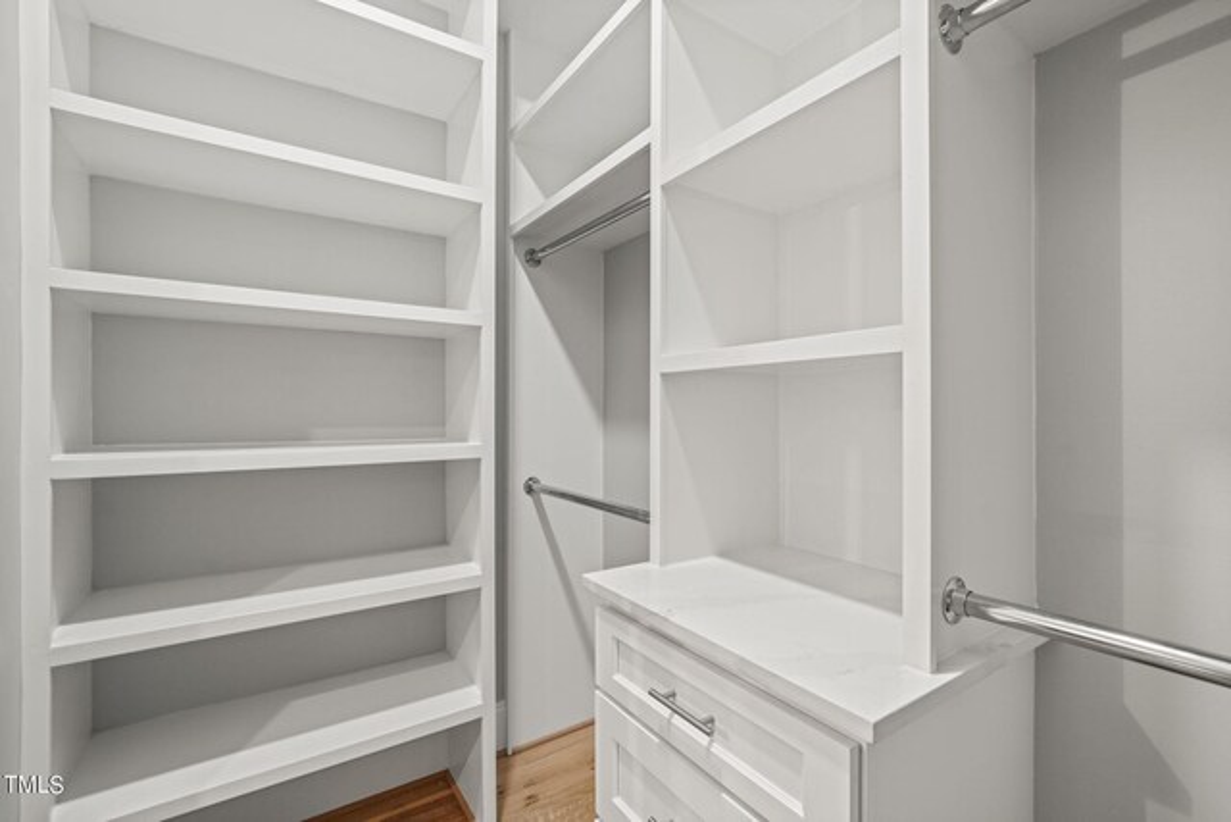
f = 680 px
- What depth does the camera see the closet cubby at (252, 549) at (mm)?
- Approx. 1315 mm.
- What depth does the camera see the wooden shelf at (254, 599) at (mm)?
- Approx. 1160 mm.
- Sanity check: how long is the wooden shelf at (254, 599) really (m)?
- Approx. 0.738 m.
